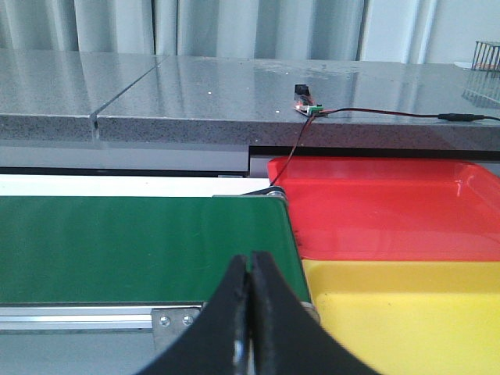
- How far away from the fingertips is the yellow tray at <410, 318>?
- 28.4 cm.
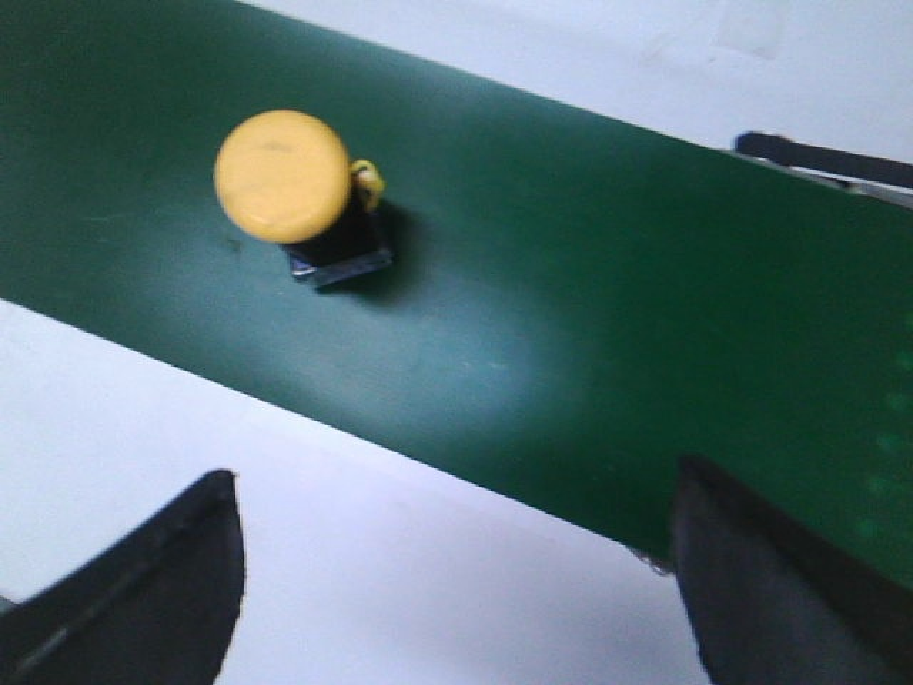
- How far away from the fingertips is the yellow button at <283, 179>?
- 10.9 cm.
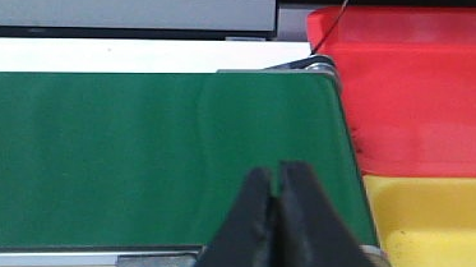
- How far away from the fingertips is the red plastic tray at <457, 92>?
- 43.3 cm.
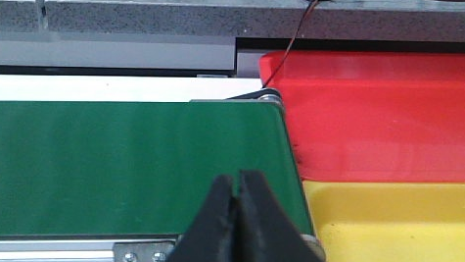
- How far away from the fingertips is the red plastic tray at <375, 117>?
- 43.3 cm.
